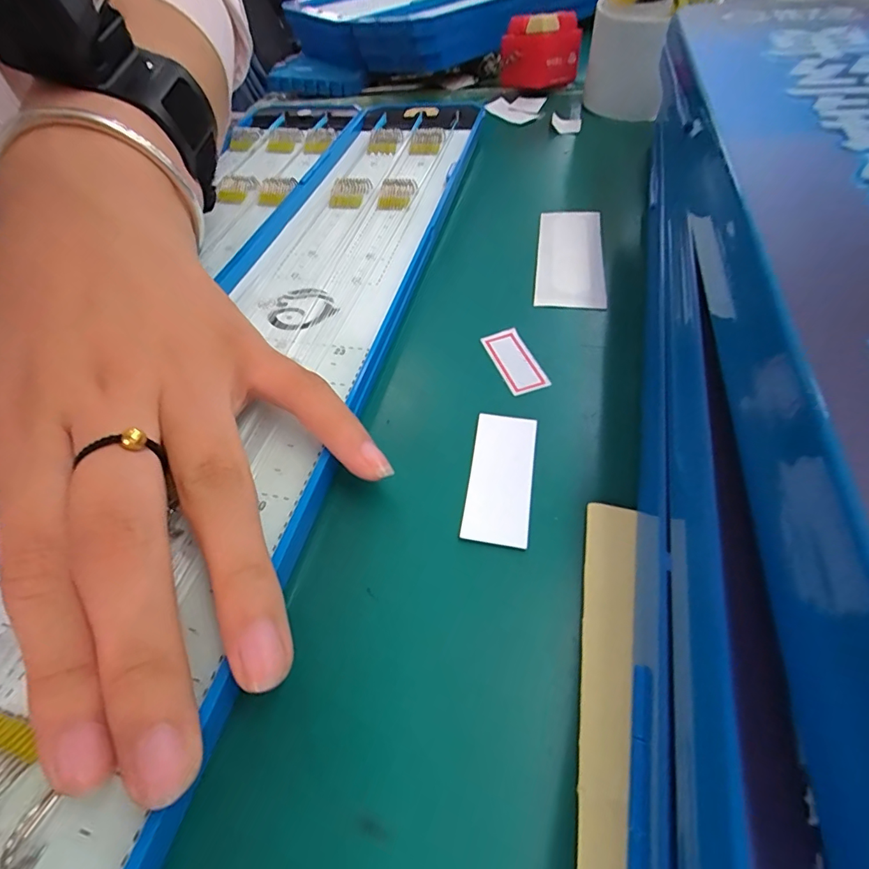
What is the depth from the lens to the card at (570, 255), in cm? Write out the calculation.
Opposite edges: (570, 211), (570, 308)
True size across the line of sight ≈ 4.7 cm
Size in pixels = 308 − 211 = 97 px
Focal length ≈ 460 px
Distance from the camera = focal length × true size ÷ size in pixels = 460 × 4.7 ÷ 97 = 22.3 cm
